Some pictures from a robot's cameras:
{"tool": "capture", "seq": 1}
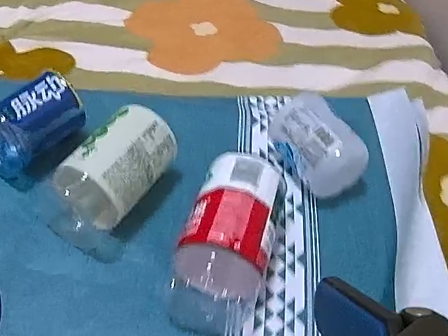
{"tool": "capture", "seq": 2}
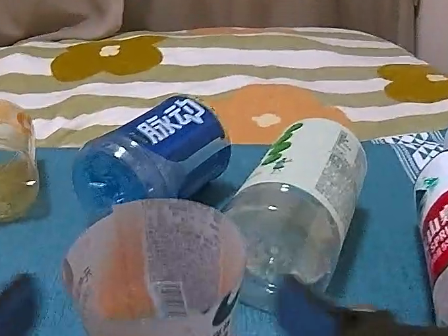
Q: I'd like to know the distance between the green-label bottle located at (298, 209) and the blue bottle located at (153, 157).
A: distance from the green-label bottle located at (298, 209) to the blue bottle located at (153, 157) is roughly 8.6 centimetres
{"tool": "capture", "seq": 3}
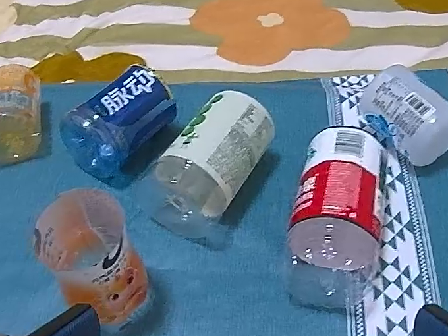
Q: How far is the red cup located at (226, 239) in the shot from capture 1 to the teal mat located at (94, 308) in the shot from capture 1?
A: The real-world distance between the red cup located at (226, 239) in the shot from capture 1 and the teal mat located at (94, 308) in the shot from capture 1 is approximately 11.0 centimetres.
